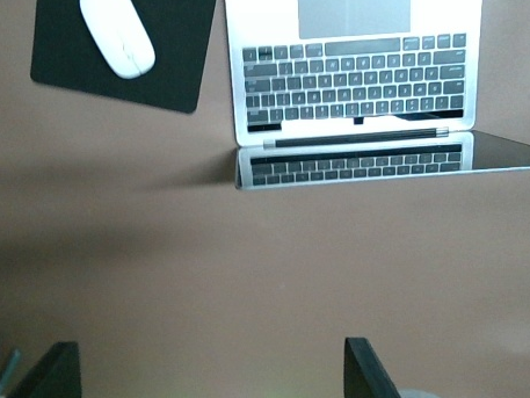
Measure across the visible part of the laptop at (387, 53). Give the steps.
True size ≈ 30.0 cm
Edge pixels: (231, 64), (478, 48)
Size in the image = sqrt((478 - 231)^2 + (64 - 48)^2) = 248 px
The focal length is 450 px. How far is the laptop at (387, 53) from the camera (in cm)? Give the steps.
Distance = focal length * true size / size in the image = 450 * 30.0 / 248 = 54.4 cm
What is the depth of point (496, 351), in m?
0.66
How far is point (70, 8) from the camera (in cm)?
53.1
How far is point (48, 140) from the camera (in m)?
0.57
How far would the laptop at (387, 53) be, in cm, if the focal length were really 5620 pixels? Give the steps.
Distance = focal length * true size / size in the image = 5620 * 30.0 / 248 = 679.8 cm
